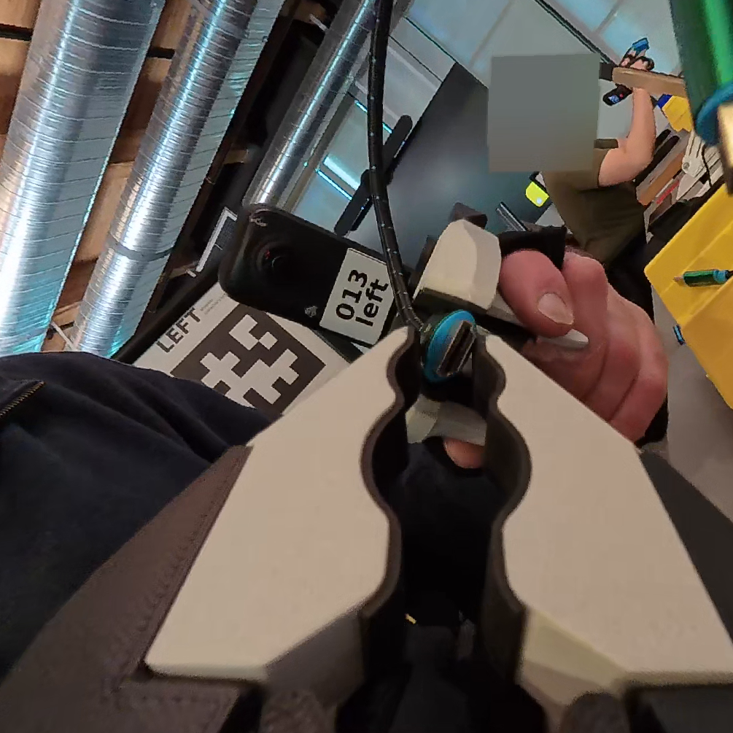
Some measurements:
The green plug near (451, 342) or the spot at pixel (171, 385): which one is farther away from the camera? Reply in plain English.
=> It's the spot at pixel (171, 385).
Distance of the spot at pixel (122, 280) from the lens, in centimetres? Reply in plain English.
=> It's 419.9 centimetres away.
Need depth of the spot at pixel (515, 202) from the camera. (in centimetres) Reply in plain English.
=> I'd say 370.4 centimetres.
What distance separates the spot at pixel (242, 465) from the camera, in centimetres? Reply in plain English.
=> 9.3 centimetres, roughly.
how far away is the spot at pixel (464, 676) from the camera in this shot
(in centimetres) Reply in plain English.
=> The camera is 31.1 centimetres from the spot at pixel (464, 676).
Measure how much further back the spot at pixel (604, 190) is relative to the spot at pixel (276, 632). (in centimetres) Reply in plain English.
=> Close to 202.2 centimetres.
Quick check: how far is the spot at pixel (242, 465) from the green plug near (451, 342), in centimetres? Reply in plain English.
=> Around 6.4 centimetres, point to point.
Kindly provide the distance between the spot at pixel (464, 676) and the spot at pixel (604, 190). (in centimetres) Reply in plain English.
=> Somewhere around 211.9 centimetres.
